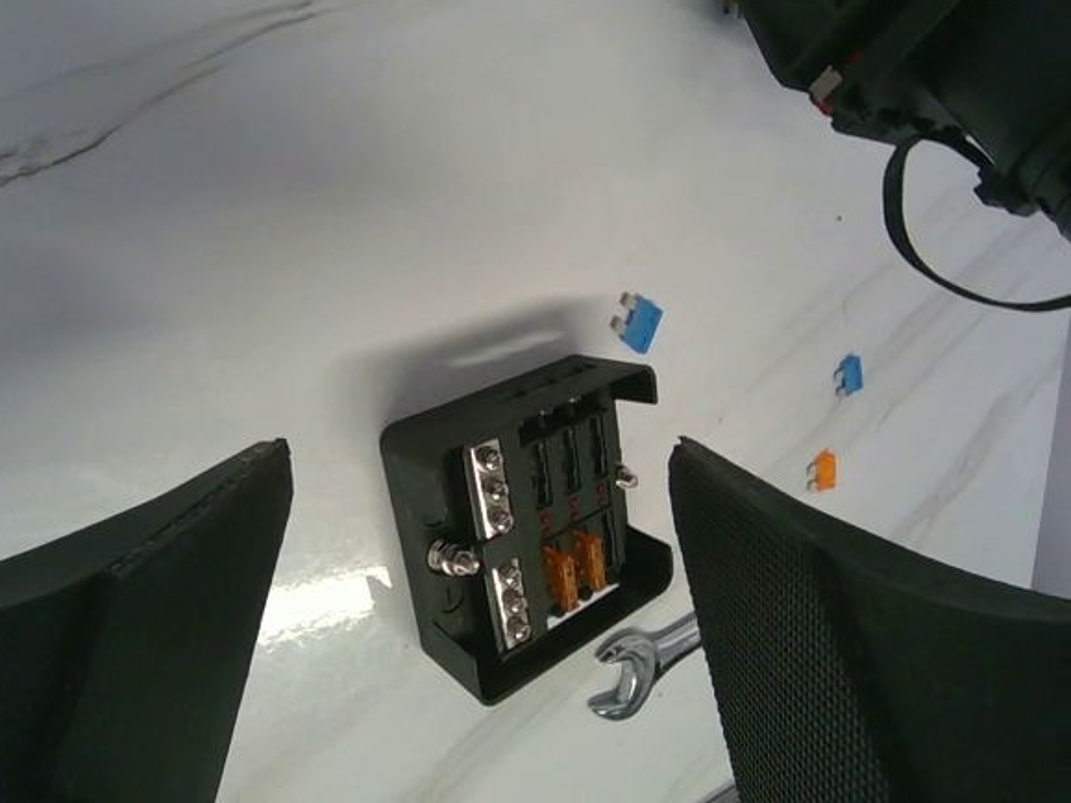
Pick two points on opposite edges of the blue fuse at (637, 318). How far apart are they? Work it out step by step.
Real span ≈ 1.9 cm
Opposite edges: (627, 342), (646, 298)
Apparent span = √((646 − 627)² + (342 − 298)²) = 48 px
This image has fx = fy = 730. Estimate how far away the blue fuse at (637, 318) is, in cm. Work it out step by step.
Distance from the camera = focal length × real span ÷ apparent span = 730 × 1.9 ÷ 48 = 28.9 cm
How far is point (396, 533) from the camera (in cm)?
22.7
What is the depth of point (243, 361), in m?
0.192
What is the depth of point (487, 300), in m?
0.236
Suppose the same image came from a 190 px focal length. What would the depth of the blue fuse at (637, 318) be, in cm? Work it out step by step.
Distance from the camera = focal length × real span ÷ apparent span = 190 × 1.9 ÷ 48 = 7.5 cm
